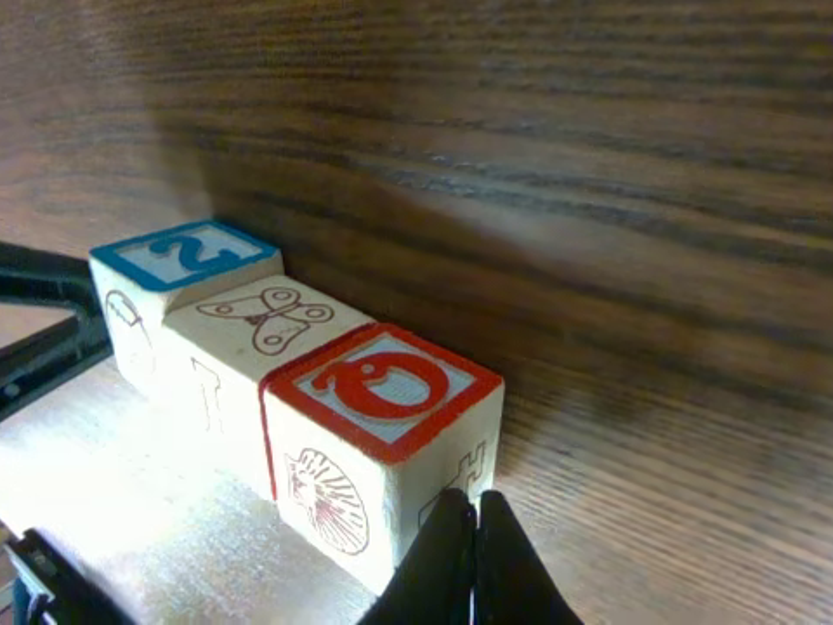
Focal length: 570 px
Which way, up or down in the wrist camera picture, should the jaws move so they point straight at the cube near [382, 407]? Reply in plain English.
Up, in the image.
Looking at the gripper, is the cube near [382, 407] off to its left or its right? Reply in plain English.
Left.
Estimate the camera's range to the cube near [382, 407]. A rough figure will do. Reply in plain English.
Maybe 9 cm.
